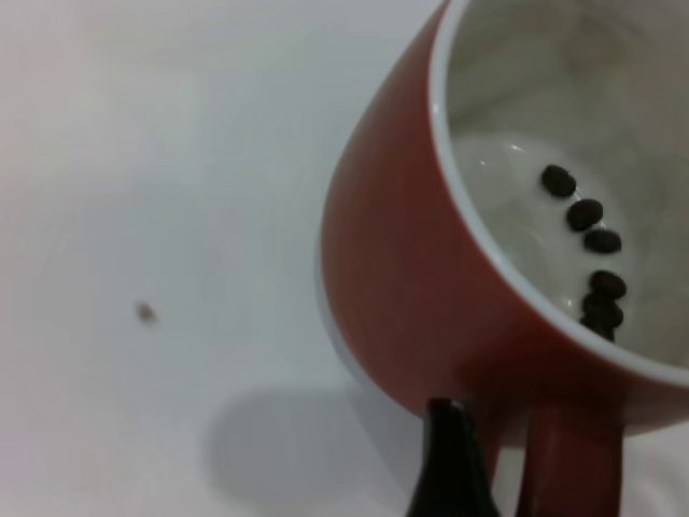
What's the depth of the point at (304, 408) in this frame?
~13.9 cm
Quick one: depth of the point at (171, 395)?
~13.5 cm
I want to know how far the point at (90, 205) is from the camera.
~14.5 cm
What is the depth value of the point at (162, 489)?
~13.1 cm
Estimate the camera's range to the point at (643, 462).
~14.7 cm
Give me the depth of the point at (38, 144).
~14.7 cm
